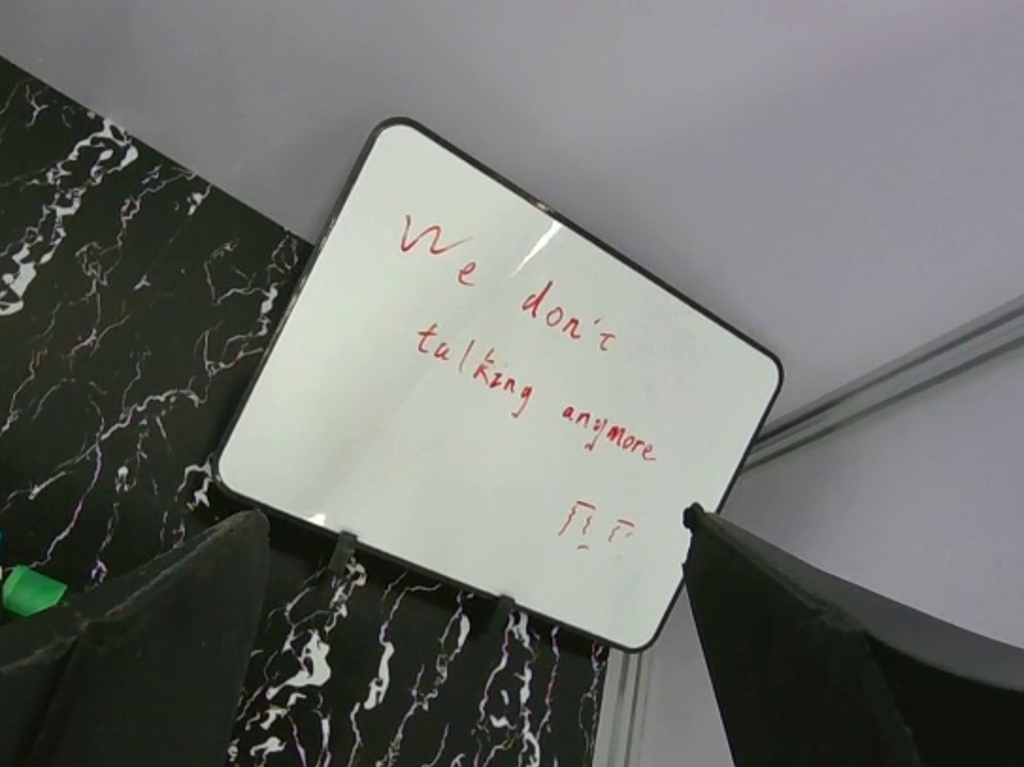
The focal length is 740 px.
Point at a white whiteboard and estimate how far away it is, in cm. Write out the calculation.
Position in the image: (381, 428)
Edges: (426, 568), (586, 238)
Span in pixels = √((586 - 426)² + (568 - 238)²) = 367 px
True span ≈ 29.0 cm
Depth = focal length × true span / span in pixels = 740 × 29.0 / 367 = 58.5 cm
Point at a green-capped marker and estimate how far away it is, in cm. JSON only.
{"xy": [29, 592], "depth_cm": 45.6}
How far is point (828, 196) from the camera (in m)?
0.524
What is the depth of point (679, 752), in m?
0.657
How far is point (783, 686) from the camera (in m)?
0.101
